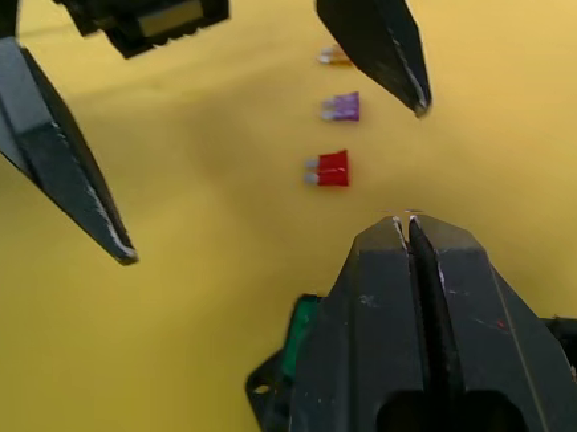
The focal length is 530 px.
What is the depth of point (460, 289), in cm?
7.0
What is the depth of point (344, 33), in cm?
15.8
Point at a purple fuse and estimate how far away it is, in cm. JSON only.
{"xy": [340, 108], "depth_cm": 24.3}
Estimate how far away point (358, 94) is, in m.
0.251
